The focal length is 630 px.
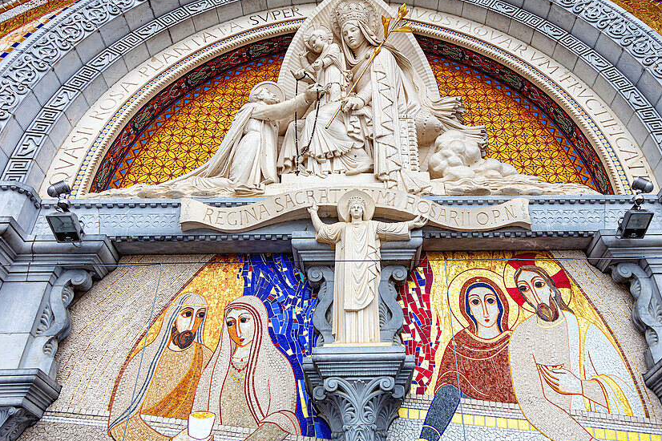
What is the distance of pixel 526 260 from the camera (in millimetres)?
6872

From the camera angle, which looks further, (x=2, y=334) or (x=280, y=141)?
(x=280, y=141)

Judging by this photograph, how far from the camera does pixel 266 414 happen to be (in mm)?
5958

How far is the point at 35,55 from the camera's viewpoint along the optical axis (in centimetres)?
785

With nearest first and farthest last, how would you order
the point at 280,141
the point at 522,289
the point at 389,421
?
the point at 389,421 < the point at 522,289 < the point at 280,141

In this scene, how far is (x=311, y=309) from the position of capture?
259 inches

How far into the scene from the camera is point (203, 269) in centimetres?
698

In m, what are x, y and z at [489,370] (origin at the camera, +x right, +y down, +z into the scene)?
(1.54, 1.46, 6.08)

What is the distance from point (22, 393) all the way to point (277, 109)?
4.08 m

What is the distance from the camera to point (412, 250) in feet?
21.2

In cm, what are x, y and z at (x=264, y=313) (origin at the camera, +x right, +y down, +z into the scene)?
(-68, 95, 661)

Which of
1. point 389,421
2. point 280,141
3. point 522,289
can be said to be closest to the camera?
point 389,421

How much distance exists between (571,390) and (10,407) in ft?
16.6

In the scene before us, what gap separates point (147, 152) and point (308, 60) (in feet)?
8.17

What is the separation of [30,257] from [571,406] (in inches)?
219

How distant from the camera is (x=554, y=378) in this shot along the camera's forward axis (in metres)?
6.00

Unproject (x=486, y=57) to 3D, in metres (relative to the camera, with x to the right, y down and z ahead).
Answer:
(2.26, -2.36, 8.90)

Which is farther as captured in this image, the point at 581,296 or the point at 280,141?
the point at 280,141

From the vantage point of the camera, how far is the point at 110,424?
5989mm

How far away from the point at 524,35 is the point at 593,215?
3.32 meters

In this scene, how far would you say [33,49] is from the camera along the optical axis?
788cm

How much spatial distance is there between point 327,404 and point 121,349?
2.23 meters
